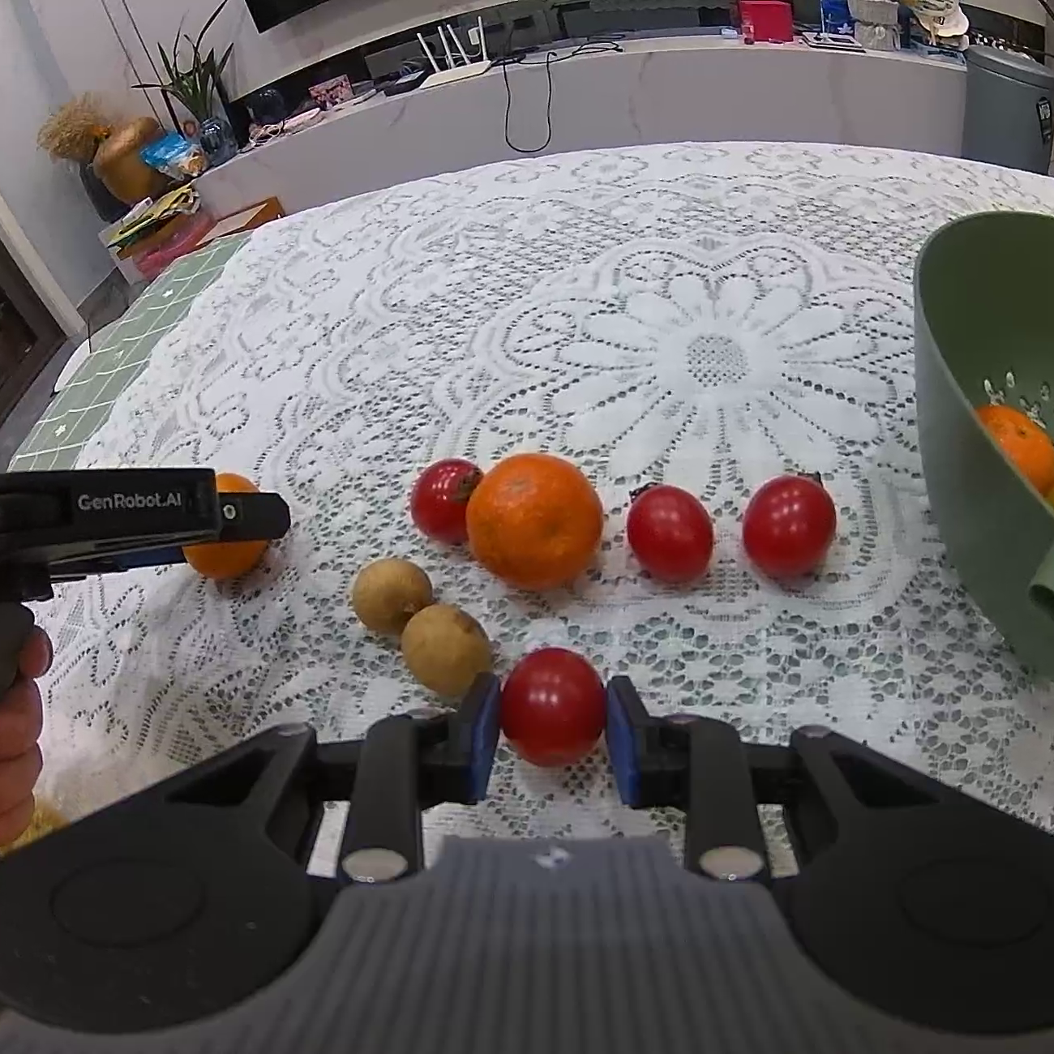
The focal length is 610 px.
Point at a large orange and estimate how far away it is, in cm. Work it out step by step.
Location: (533, 517)
Edge pixels: (474, 490), (595, 551)
Span in pixels = sqrt((595 - 474)^2 + (551 - 490)^2) = 136 px
Real span: about 4.3 cm
Distance from the camera = focal length * real span / span in pixels = 610 * 4.3 / 136 = 19.3 cm
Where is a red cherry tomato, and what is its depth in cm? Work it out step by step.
Location: (552, 696)
Edge pixels: (553, 647), (553, 766)
Span in pixels = 766 - 647 = 119 px
Real span: about 2.9 cm
Distance from the camera = focal length * real span / span in pixels = 610 * 2.9 / 119 = 14.9 cm
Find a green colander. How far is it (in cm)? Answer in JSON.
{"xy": [1047, 316], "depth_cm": 18.2}
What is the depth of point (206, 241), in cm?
161.2
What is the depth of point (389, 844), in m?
0.060
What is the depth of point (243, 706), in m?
0.209
